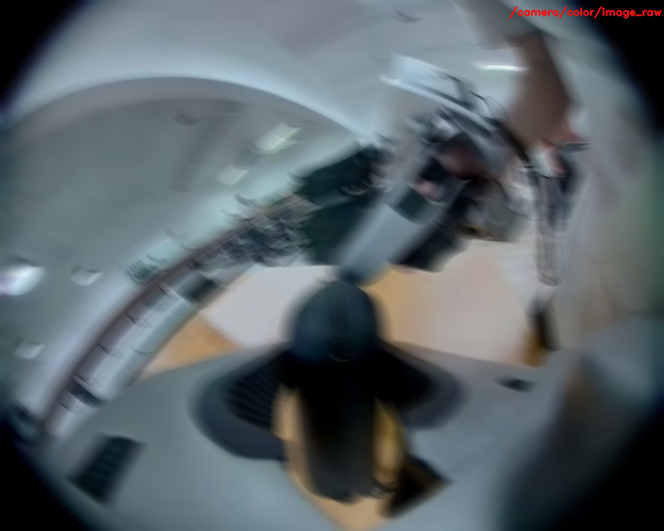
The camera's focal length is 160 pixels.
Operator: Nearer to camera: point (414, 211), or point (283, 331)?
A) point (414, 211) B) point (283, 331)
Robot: A
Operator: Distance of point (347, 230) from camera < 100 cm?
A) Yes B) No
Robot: A
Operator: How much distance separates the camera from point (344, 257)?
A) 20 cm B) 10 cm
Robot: B
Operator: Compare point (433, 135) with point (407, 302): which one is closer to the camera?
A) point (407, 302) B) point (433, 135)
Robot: B
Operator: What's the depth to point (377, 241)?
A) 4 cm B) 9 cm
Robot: B
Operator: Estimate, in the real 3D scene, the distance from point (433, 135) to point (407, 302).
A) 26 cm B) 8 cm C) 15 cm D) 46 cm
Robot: A
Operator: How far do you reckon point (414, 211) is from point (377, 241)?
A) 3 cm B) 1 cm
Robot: A
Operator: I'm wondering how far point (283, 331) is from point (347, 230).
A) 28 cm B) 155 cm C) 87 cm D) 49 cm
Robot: D
